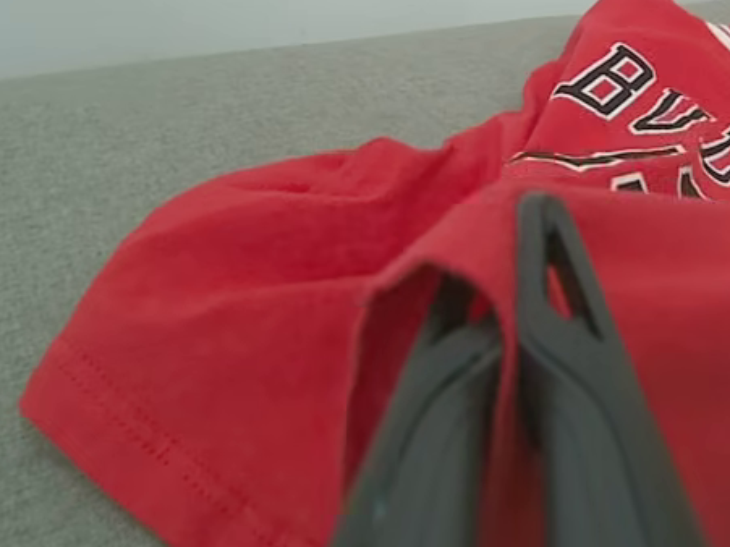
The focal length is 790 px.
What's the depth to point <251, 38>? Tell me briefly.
The camera sees point <251, 38> at a depth of 57.6 cm.
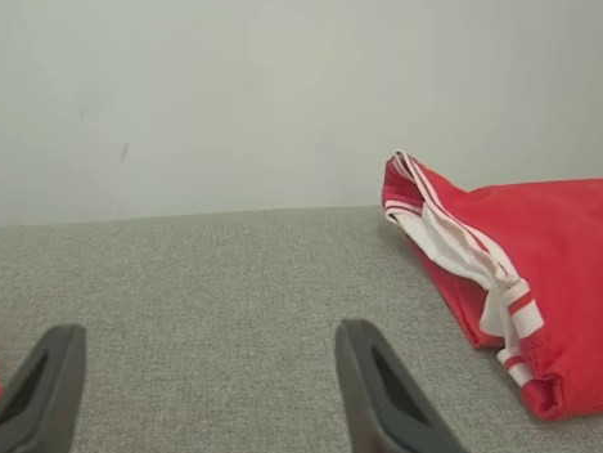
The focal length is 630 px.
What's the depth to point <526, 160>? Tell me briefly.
The camera sees point <526, 160> at a depth of 57.9 cm.
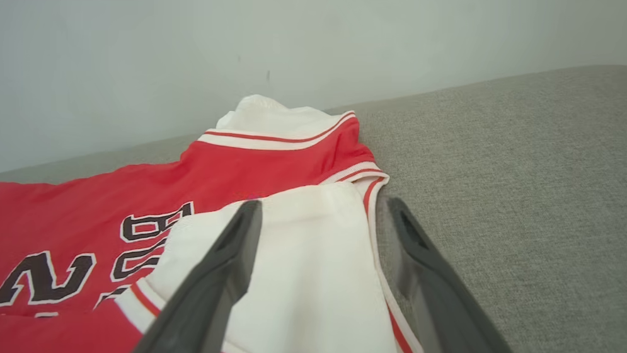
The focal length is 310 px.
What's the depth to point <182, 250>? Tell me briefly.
The camera sees point <182, 250> at a depth of 19.7 cm.
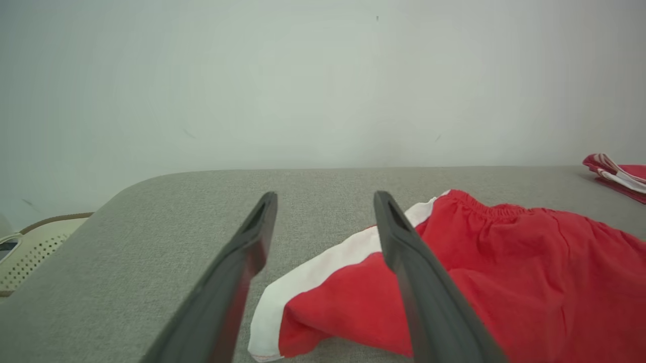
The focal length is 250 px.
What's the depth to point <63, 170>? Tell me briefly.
The camera sees point <63, 170> at a depth of 52.4 cm.
